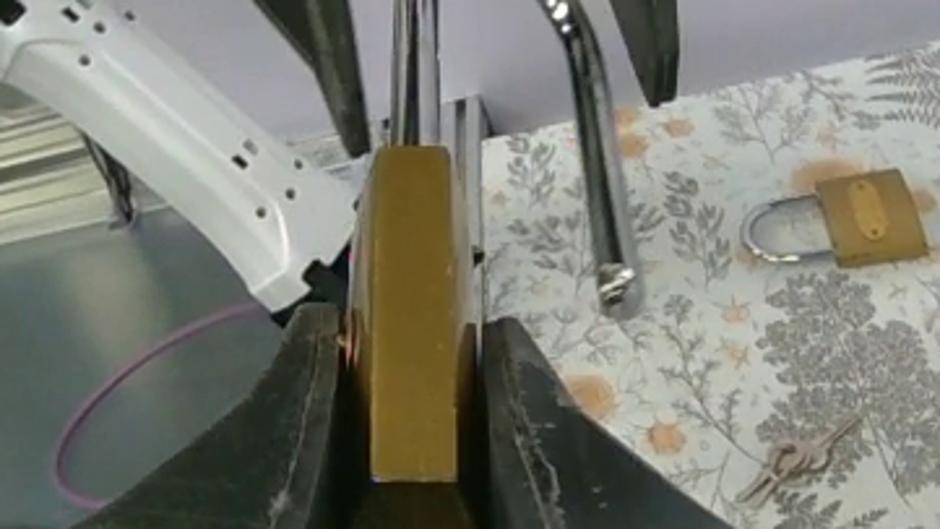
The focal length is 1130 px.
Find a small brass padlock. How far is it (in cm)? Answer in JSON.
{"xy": [873, 220], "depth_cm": 66.2}
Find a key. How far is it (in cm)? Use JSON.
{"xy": [803, 454], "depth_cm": 57.6}
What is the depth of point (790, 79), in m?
0.798
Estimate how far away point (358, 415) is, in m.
0.113
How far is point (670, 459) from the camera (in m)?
0.598
